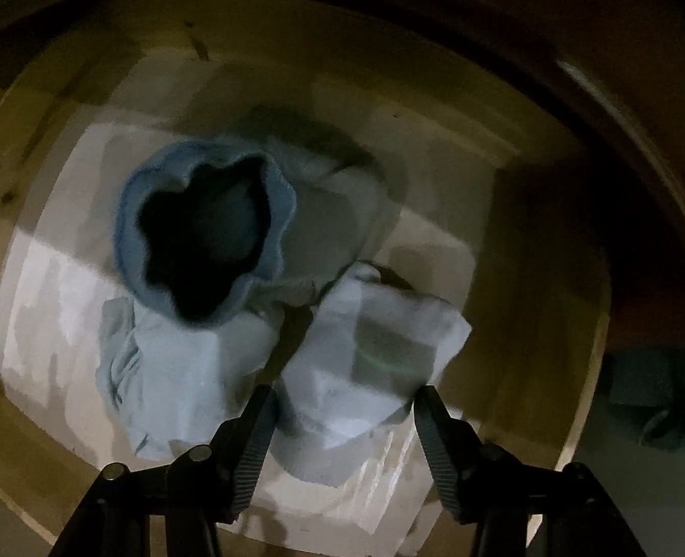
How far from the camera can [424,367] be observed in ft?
0.37

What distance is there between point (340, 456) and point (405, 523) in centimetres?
9.5

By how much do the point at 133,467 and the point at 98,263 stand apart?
117 millimetres

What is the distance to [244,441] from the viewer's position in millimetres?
78

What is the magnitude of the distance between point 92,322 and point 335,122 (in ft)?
0.59

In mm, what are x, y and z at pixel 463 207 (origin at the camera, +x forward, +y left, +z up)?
(177, -73, 44)

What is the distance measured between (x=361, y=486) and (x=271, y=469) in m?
0.05

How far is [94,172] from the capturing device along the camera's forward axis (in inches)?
5.61

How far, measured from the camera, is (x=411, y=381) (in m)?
0.11

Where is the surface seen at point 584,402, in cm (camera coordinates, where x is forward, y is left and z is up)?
(10.1, -10.9, -5.2)

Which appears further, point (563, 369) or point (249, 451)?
point (563, 369)

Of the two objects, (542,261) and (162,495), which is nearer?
(162,495)

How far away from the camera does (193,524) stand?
4.5 centimetres

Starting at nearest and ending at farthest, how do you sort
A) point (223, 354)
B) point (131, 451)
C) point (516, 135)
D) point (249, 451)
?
point (249, 451) → point (223, 354) → point (131, 451) → point (516, 135)

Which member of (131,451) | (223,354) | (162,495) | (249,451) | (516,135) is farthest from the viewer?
(516,135)

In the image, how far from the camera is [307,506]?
138 mm

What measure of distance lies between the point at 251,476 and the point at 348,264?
0.09 m

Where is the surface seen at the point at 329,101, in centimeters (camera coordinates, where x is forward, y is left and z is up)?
(17.2, 0.8, 11.0)

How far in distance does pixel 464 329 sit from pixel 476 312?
0.175ft

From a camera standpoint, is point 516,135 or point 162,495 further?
point 516,135

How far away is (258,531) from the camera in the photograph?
130 millimetres

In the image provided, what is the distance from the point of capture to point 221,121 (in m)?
0.16

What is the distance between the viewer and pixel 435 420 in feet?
0.29
